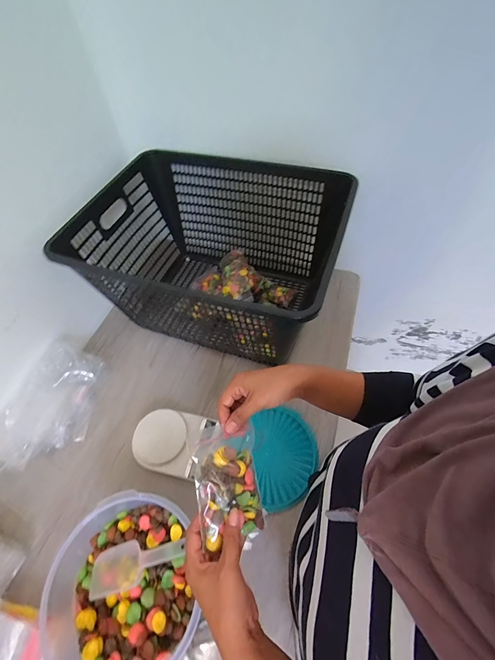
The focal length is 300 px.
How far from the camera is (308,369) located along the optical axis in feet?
1.370

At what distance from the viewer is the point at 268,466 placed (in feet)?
2.030

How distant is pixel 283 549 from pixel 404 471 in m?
0.453

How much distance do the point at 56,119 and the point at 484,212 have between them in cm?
97.7

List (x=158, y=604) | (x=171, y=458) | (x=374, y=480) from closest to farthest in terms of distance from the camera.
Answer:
1. (x=374, y=480)
2. (x=158, y=604)
3. (x=171, y=458)

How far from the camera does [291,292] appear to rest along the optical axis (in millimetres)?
846

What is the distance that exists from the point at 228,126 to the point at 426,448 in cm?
74.8

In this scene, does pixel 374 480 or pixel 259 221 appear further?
pixel 259 221

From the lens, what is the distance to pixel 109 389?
748 millimetres

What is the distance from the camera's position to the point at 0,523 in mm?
603

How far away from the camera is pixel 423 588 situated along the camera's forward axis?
18.3 centimetres

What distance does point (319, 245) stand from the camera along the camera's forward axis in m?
0.814

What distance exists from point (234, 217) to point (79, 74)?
45.0cm

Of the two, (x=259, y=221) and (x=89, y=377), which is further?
(x=259, y=221)

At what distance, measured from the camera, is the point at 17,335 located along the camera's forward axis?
756 millimetres

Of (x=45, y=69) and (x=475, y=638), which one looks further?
(x=45, y=69)

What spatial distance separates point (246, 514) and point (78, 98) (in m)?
0.910

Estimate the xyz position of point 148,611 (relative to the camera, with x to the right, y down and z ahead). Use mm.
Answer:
(-136, 386, 415)

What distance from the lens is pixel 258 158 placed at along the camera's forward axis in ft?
2.475

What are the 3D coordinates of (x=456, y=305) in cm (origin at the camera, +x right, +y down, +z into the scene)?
(64.8, -7.7, 93.8)

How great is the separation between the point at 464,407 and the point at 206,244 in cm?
82.8

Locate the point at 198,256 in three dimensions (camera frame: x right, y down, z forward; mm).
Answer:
(-156, -234, 960)

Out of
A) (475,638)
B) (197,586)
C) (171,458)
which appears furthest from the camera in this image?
(171,458)
